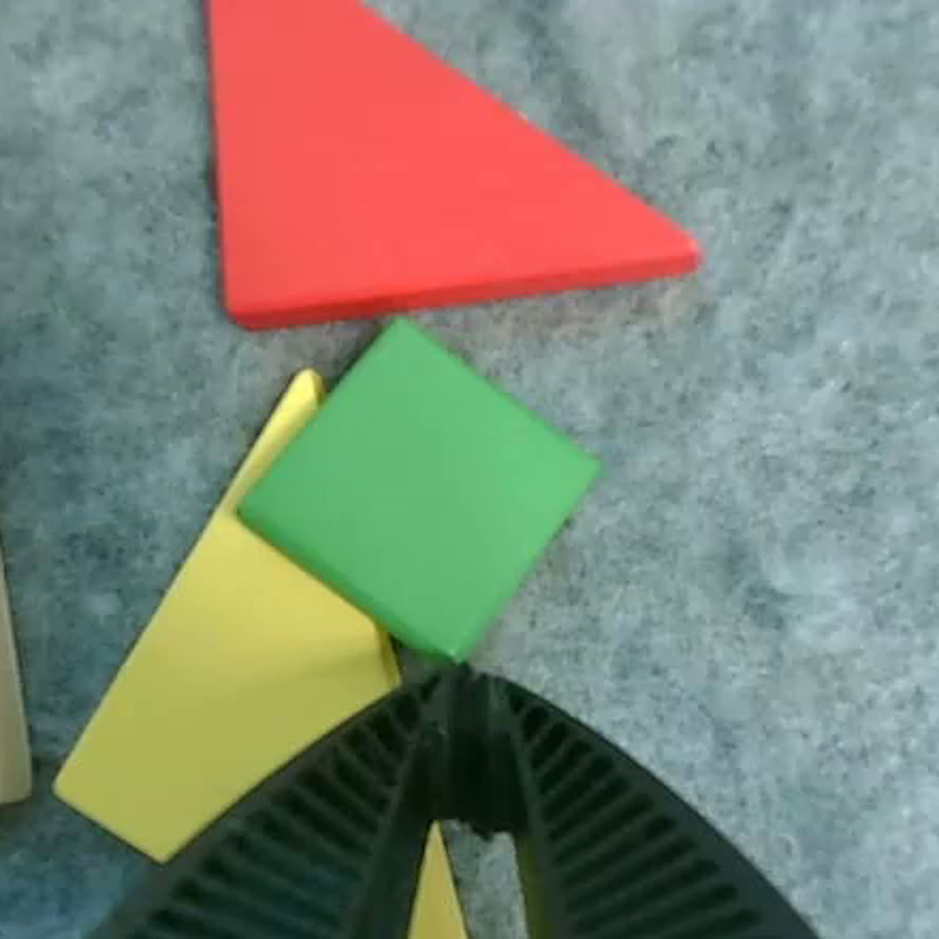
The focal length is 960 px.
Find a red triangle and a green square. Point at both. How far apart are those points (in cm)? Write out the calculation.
Red triangle: at (385, 186), depth: about 14.1 cm
Green square: at (421, 491), depth: about 12.8 cm
Offset in the image plane: about 4.5 cm
Depth offset = 14.1 - 12.8 = 1.3 cm
Total distance = sqrt(offset in the image plane^2 + depth offset^2) = sqrt(4.5^2 + 1.3^2) = 4.7 cm
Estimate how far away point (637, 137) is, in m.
0.15
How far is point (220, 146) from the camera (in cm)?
14.5
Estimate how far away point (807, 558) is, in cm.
13.4
